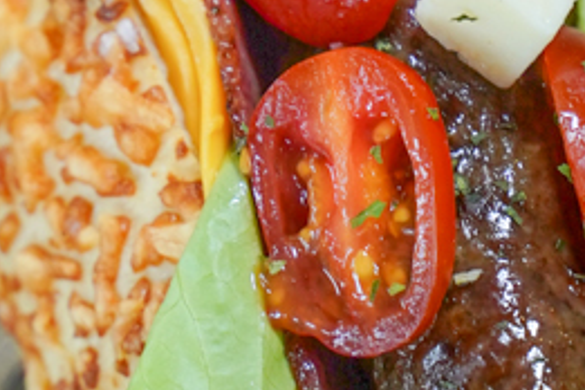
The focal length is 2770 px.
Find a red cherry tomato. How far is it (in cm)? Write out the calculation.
Pixel: (353, 200)
Edge pixels: (341, 50), (366, 357)
Apparent size = √((366 − 341)² + (357 − 50)²) = 308 px
Real size ≈ 2.8 cm
Distance from the camera = focal length × real size ÷ apparent size = 2770 × 2.8 ÷ 308 = 25.2 cm
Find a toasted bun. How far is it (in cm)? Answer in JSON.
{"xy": [124, 140], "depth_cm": 27.7}
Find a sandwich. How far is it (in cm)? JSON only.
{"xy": [361, 48], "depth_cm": 26.3}
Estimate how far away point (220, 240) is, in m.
0.260
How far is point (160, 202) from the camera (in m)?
0.273
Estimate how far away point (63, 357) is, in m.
0.285
